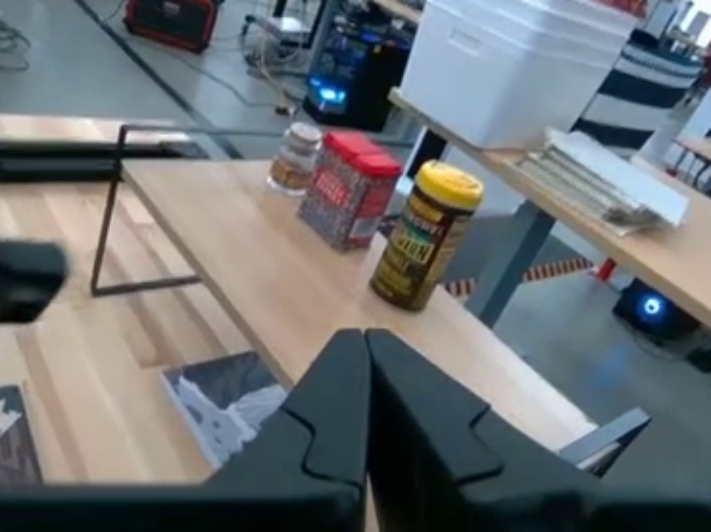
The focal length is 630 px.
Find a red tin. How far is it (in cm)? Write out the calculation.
Location: (352, 187)
Endpoints: (313, 179), (387, 204)
Span in the image = √((387 − 313)² + (204 − 179)²) = 78 px
Physical span ≈ 6.7 cm
Depth = focal length × physical span / span in the image = 630 × 6.7 / 78 = 54.1 cm
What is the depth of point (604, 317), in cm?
249.6
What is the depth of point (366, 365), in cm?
8.7
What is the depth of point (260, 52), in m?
3.926
